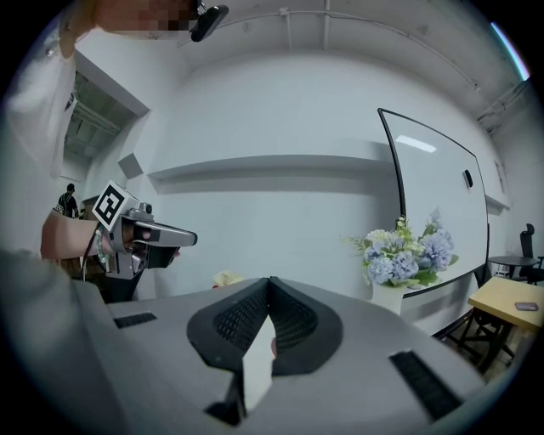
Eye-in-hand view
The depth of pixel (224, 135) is 75 cm.
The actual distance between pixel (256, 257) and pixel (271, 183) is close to 49 cm.
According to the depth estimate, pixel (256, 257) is 79 cm from the camera.
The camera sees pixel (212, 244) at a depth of 85 cm.
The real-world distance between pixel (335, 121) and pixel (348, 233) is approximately 71 cm.
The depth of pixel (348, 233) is 72 cm.
